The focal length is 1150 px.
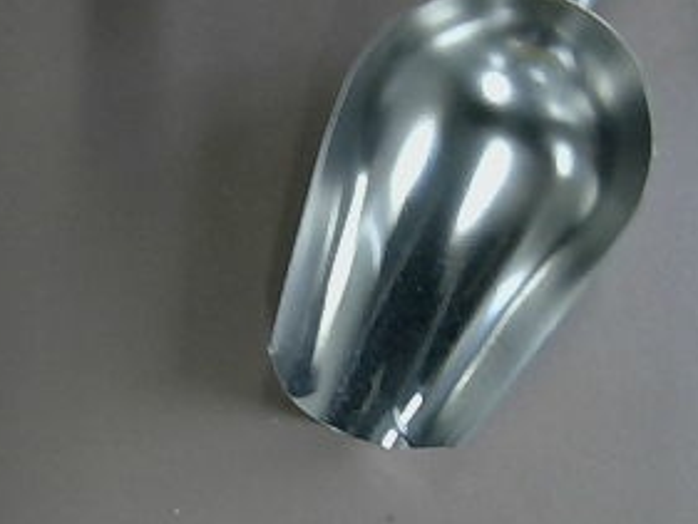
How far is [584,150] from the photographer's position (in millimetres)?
363

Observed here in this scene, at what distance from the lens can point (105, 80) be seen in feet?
1.23

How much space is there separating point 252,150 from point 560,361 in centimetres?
12.5

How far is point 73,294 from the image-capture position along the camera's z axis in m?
0.37

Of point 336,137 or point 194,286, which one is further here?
point 194,286

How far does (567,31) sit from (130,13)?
139mm

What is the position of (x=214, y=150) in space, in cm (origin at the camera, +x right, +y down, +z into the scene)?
(-4.4, -3.7, 38.0)

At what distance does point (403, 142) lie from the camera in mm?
357

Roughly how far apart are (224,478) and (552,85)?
6.34 inches

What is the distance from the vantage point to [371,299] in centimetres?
36.1

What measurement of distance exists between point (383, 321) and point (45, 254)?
0.364 ft

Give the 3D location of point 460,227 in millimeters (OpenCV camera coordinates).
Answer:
(35, -11, 364)

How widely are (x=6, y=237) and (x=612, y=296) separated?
0.664 feet

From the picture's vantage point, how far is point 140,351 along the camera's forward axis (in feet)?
1.21

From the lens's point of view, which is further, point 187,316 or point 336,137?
point 187,316

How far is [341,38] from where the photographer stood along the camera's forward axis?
390 mm

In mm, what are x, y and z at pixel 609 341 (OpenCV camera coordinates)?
(88, 27, 394)

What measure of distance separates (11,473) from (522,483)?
0.17 metres

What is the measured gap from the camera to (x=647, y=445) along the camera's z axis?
392 mm

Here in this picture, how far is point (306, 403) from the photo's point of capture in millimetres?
363
